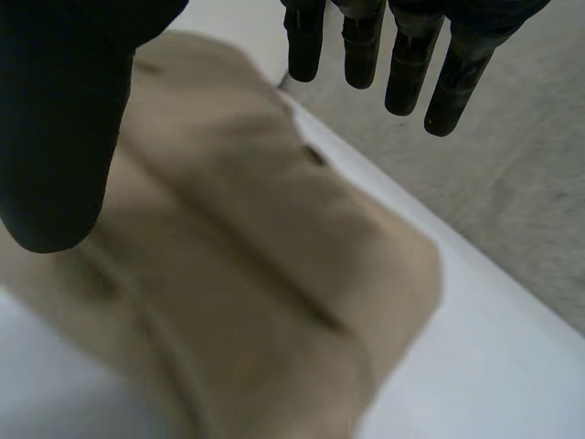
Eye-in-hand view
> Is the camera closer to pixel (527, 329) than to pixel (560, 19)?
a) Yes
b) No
a
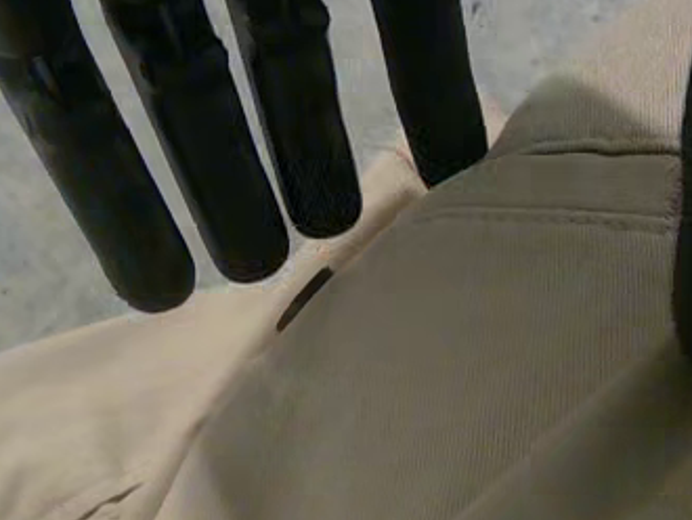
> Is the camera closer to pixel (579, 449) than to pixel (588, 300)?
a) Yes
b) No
a
